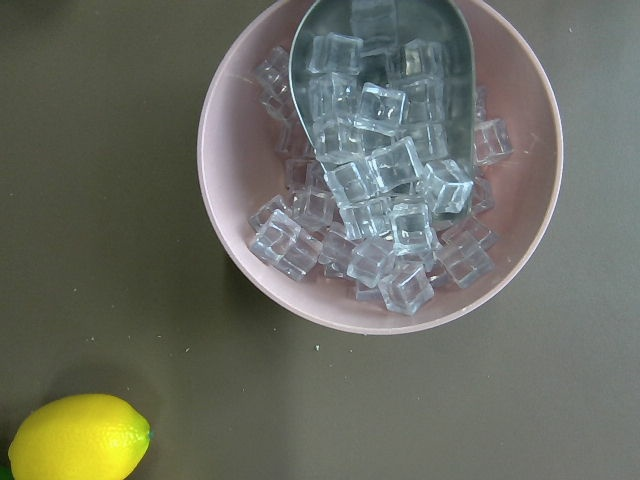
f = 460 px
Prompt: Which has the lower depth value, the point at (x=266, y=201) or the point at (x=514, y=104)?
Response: The point at (x=514, y=104).

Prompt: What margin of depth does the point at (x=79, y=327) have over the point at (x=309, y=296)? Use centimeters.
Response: Approximately 7.2 cm.

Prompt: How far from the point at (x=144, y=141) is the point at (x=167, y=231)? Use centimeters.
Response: Approximately 7.2 cm.

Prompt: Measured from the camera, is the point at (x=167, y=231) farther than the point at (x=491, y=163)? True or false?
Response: True.

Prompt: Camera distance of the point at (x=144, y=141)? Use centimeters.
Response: Approximately 35.6 cm.

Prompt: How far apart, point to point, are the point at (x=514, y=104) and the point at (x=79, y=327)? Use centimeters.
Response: Approximately 34.7 cm.

